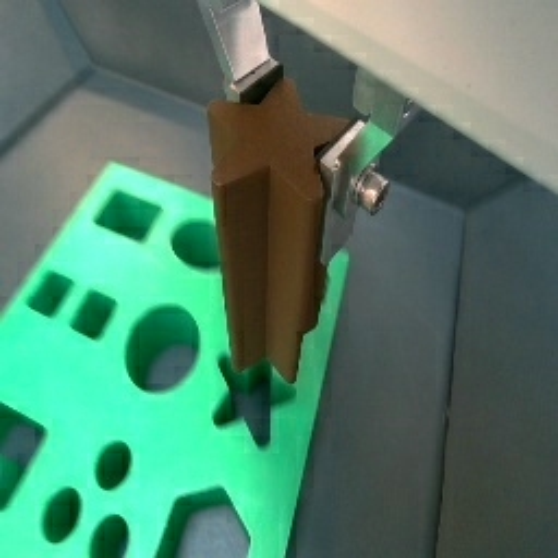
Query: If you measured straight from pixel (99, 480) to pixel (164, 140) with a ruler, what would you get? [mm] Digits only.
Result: 299
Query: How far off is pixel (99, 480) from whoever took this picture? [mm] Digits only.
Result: 202
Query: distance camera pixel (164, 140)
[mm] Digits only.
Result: 408
